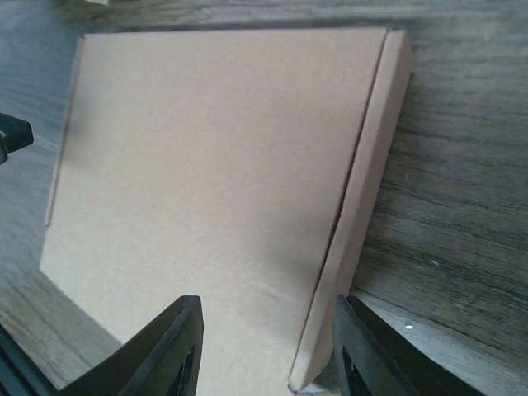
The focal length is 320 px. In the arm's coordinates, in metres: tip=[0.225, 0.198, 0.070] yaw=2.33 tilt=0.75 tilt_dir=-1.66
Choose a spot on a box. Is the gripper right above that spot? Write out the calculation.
Box: pixel (220, 164)
Going straight down, the gripper lands at: (303, 299)
Offset right in the image: about -0.037 m
Offset up in the image: about 0.053 m
Image right, in the arm's axes = (cos(yaw), sin(yaw)) = (cos(2.33), sin(2.33)) = (-0.688, 0.725)
Image up, in the arm's axes = (-sin(yaw), cos(yaw)) = (-0.725, -0.688)
Move = offset right * image right + offset up * image up = -0.037 * (-0.688, 0.725) + 0.053 * (-0.725, -0.688) = (-0.013, -0.063) m
New position = tip + move = (0.225, 0.198) + (-0.013, -0.063) = (0.212, 0.135) m
Distance to move = sqrt((-0.013)^2 + (-0.063)^2) = 0.064 m
Lined up (within 0.02 m)? 0.064 >= 0.02, so no
